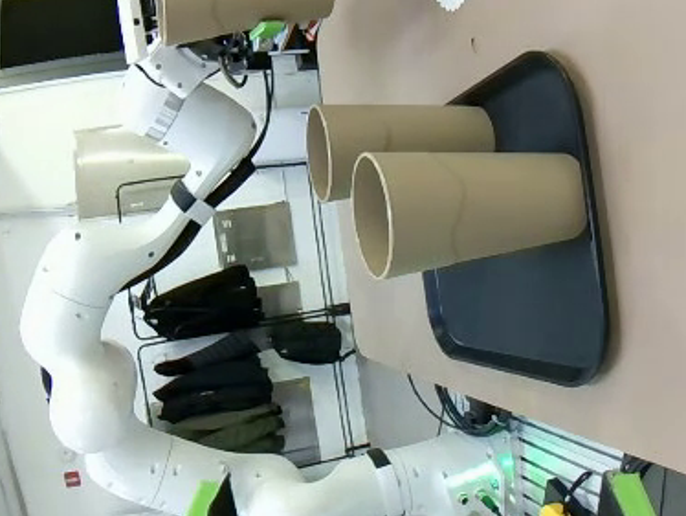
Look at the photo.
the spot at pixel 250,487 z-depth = 0.925 m
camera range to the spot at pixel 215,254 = 4.241 m
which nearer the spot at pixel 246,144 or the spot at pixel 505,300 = the spot at pixel 505,300
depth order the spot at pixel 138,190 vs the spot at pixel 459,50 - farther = the spot at pixel 138,190
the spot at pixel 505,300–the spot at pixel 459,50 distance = 0.250 m
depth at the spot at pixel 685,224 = 0.369 m
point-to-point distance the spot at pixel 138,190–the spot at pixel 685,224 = 4.069 m
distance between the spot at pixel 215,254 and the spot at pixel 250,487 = 3.404 m
